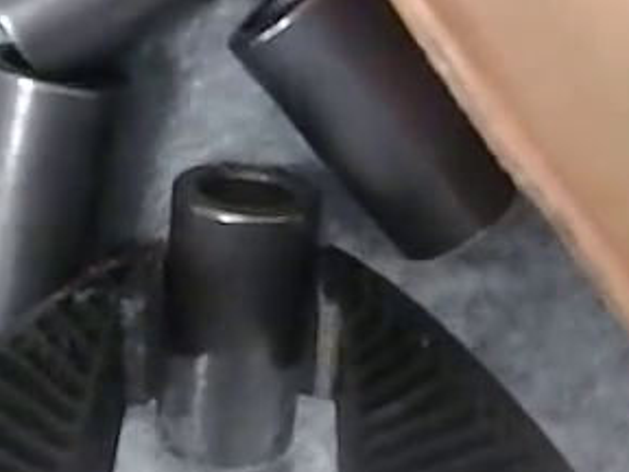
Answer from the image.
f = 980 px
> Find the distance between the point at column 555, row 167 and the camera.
5.0 inches or so.
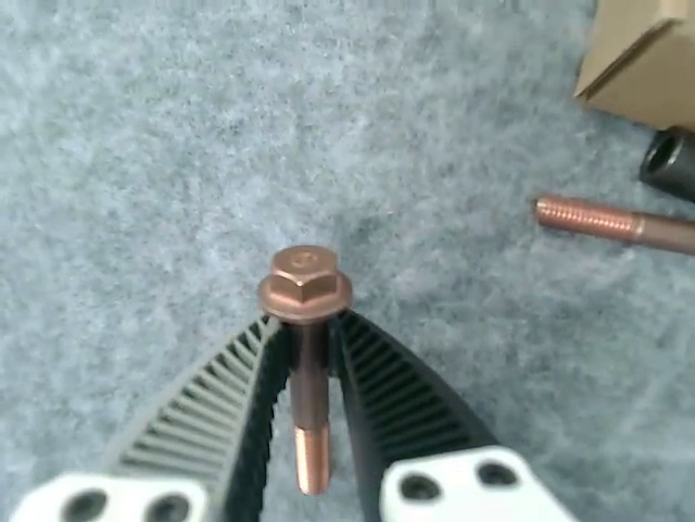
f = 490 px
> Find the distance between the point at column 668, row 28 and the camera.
4.9 inches or so.
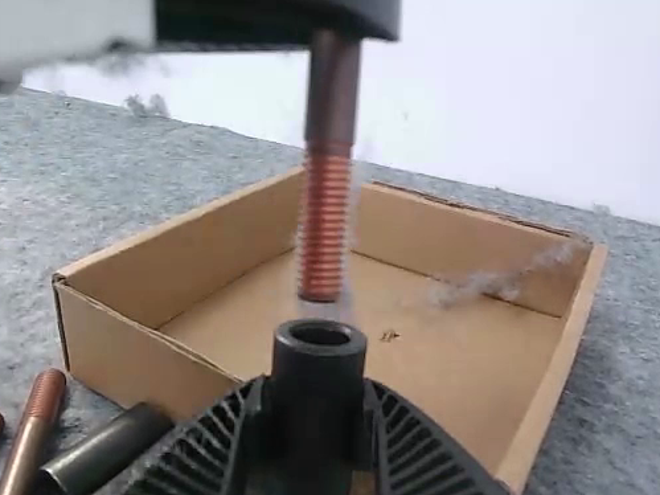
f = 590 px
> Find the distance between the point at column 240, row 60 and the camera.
19.7 inches or so.
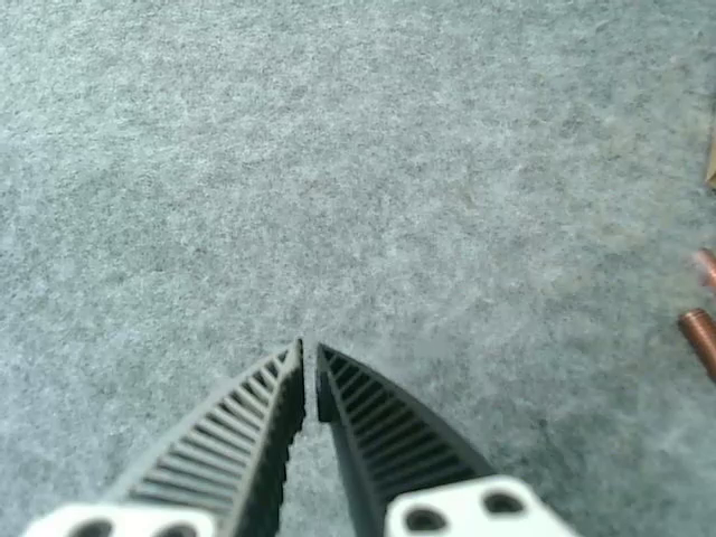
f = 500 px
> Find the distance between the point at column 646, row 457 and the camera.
5.6 inches or so.
